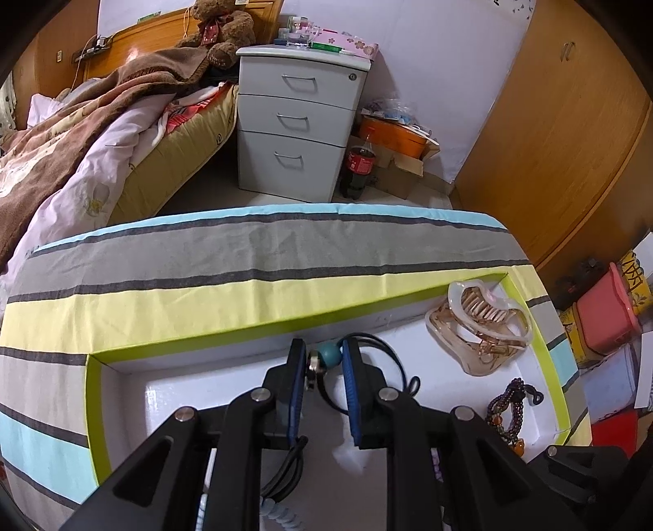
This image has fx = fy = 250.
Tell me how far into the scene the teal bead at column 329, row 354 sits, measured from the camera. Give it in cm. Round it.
It's about 12 centimeters away.
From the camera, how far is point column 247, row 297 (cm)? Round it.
Somewhere near 15 centimeters.
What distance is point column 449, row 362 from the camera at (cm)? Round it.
Somewhere near 14 centimeters.
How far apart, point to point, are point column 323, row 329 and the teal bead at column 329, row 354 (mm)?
13 millimeters or so.
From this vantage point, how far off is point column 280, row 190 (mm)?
Roughly 929 millimeters from the viewpoint.
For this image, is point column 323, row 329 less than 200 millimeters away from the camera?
yes
